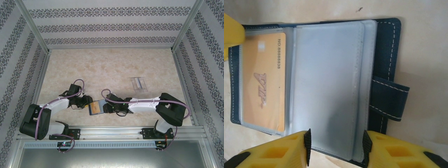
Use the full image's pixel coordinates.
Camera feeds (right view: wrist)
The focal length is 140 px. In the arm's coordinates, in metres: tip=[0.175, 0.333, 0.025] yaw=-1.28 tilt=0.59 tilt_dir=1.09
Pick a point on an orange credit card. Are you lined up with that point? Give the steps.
Orange credit card: at (263, 88)
Going straight down, the gripper lands at: (344, 130)
Gap right in the picture ~ -0.078 m
Gap up in the picture ~ 0.032 m
Picture right, in the arm's axes = (cos(yaw), sin(yaw)) = (cos(-1.28), sin(-1.28)) = (0.287, -0.958)
Picture up, in the arm's axes = (-sin(yaw), cos(yaw)) = (0.958, 0.287)
Move = gap right * picture right + gap up * picture up = -0.078 * (0.287, -0.958) + 0.032 * (0.958, 0.287) = (0.008, 0.084) m
New position = tip + move = (0.175, 0.333) + (0.008, 0.084) = (0.183, 0.417) m
Distance to move = sqrt(0.008**2 + 0.084**2) = 0.084 m
Lined up (within 0.02 m)? 0.084 >= 0.02, so no
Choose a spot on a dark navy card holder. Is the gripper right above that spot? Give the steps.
Dark navy card holder: at (388, 52)
Going straight down, the gripper lands at: (344, 130)
Gap right in the picture ~ 0.031 m
Gap up in the picture ~ 0.057 m
Picture right, in the arm's axes = (cos(yaw), sin(yaw)) = (cos(-1.28), sin(-1.28)) = (0.287, -0.958)
Picture up, in the arm's axes = (-sin(yaw), cos(yaw)) = (0.958, 0.287)
Move = gap right * picture right + gap up * picture up = 0.031 * (0.287, -0.958) + 0.057 * (0.958, 0.287) = (0.064, -0.013) m
New position = tip + move = (0.175, 0.333) + (0.064, -0.013) = (0.239, 0.320) m
Distance to move = sqrt(0.064**2 + (-0.013)**2) = 0.065 m
Lined up (within 0.02 m)? 0.065 >= 0.02, so no
